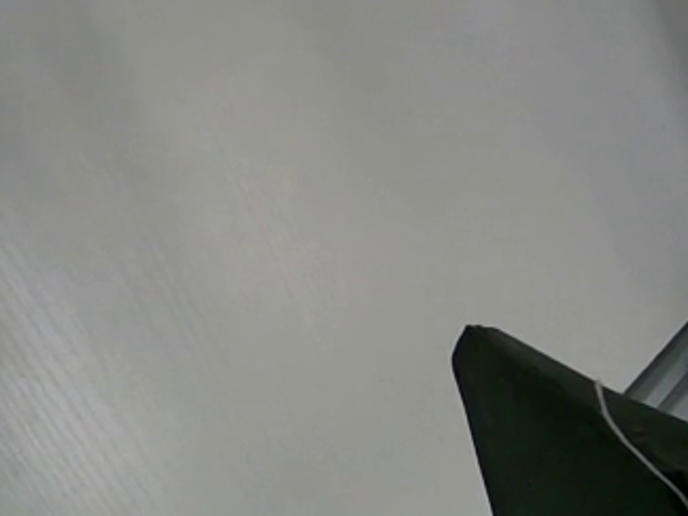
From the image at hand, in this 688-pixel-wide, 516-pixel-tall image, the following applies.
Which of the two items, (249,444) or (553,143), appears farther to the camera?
(553,143)

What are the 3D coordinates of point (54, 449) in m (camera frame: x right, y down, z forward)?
(-0.100, 0.066, 0.277)

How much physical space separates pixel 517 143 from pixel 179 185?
0.19 metres

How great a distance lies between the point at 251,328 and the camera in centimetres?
32.8

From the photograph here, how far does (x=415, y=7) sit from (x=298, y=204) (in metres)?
0.12

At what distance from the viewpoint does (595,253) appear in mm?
462

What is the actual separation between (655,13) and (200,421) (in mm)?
368

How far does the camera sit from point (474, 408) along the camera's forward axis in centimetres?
14.7

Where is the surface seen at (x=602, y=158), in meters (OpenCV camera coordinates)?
(0.138, -0.054, 0.470)

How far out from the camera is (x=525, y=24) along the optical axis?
437 mm

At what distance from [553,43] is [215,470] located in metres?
0.28

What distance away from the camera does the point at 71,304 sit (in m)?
0.28

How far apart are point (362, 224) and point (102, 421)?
0.14 metres

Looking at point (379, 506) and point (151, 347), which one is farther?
point (379, 506)

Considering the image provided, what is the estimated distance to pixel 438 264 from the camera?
15.42 inches

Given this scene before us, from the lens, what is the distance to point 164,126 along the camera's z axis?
0.31 meters

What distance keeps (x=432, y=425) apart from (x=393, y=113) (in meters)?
0.14

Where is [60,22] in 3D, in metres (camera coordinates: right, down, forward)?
(-0.101, -0.085, 0.284)

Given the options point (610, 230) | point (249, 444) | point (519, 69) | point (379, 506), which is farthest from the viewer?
point (610, 230)

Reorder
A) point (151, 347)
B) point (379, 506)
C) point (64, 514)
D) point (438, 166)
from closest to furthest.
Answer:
point (64, 514), point (151, 347), point (379, 506), point (438, 166)

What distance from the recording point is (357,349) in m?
0.36

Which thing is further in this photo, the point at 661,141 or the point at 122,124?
the point at 661,141

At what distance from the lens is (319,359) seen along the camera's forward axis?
348 mm
